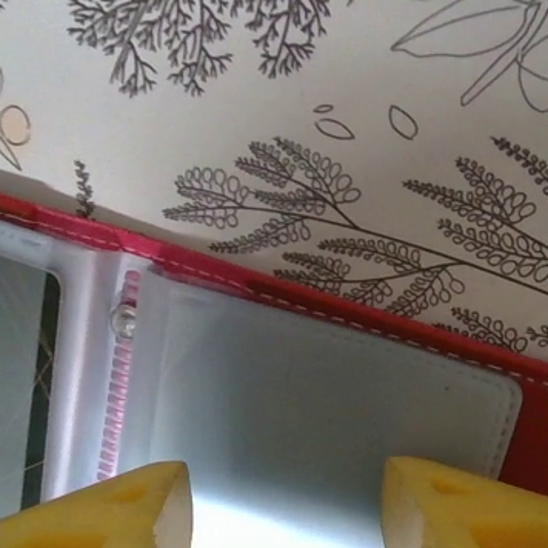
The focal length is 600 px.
Input: from the fingertips to the wallet, what's the x, y, z offset in millimeters? axes are x right, y down, z forward.
Output: (-50, -18, 17)
Input: What translation vector, in millimeters, points from the camera to the leaf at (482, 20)? Axes: x right, y down, z forward.
Output: (28, -32, 82)
